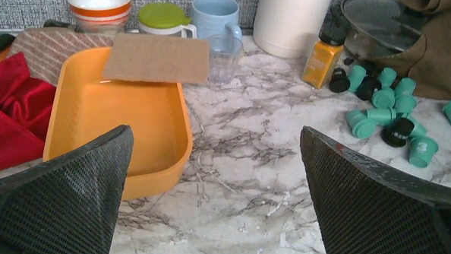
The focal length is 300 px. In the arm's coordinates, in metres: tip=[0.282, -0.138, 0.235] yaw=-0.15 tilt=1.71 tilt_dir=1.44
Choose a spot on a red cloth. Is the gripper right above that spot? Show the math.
Red cloth: pixel (14, 100)
Spot straight below the gripper: below the picture
Error right in the picture ~ -0.264 m
Error up in the picture ~ 0.206 m
Picture right, in the arm's axes = (cos(yaw), sin(yaw)) = (cos(-0.15), sin(-0.15)) = (0.989, -0.149)
Picture up, in the arm's axes = (-sin(yaw), cos(yaw)) = (0.149, 0.989)
Move = error right * picture right + error up * picture up = -0.264 * (0.989, -0.149) + 0.206 * (0.149, 0.989) = (-0.230, 0.243) m
Goal = tip + move = (0.282, -0.138) + (-0.230, 0.243) = (0.052, 0.105) m
Length of the move = sqrt((-0.230)**2 + 0.243**2) = 0.335 m
Lined up (within 0.02 m)? 0.335 >= 0.02, so no
